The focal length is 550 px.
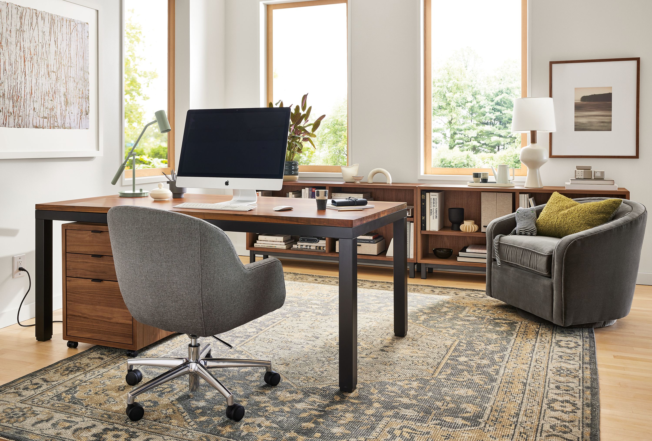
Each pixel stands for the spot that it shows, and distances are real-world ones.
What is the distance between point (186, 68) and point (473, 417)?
404cm

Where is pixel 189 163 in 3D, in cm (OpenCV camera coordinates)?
(-74, -31, 300)

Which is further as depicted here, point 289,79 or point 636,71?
point 289,79

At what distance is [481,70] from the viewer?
486 cm

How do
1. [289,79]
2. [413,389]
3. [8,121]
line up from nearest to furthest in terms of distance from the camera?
[413,389], [8,121], [289,79]

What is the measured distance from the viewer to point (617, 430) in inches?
80.7

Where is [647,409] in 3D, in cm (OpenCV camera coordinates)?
(129, 76, 222)

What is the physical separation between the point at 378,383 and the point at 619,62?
3.40 m

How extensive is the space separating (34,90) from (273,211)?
1.89 meters

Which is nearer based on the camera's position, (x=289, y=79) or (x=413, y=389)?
(x=413, y=389)

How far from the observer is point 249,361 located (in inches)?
93.4

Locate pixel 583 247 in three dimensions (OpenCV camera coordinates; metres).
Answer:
(1.45, 0.15, 3.12)

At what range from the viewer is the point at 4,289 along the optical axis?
131 inches

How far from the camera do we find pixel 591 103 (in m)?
4.42

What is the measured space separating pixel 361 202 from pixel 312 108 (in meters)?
2.89

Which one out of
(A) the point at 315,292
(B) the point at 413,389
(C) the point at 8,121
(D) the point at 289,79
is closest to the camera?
(B) the point at 413,389

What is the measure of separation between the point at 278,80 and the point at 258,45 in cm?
39

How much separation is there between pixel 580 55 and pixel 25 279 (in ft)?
14.4

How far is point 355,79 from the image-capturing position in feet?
16.9

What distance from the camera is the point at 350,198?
2982mm

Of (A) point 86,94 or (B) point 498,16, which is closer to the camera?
(A) point 86,94

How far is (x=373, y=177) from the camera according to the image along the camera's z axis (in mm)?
5109

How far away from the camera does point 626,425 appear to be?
209 cm
